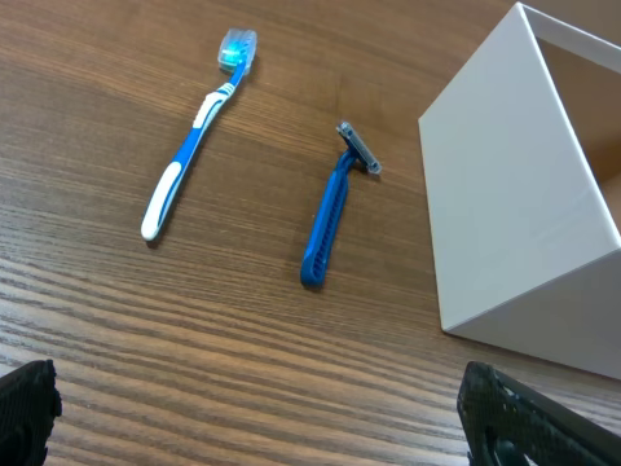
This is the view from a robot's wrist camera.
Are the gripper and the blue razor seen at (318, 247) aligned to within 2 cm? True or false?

False.

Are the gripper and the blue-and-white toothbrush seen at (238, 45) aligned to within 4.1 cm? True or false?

False.

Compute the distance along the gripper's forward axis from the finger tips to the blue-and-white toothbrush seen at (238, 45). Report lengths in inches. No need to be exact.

Counting only the direction the gripper points, the blue-and-white toothbrush seen at (238, 45) is ahead of the jaw tips by 10 in.

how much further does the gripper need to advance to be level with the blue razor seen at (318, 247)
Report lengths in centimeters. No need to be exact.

The approach-axis offset between the TCP and the blue razor seen at (318, 247) is 13 cm.

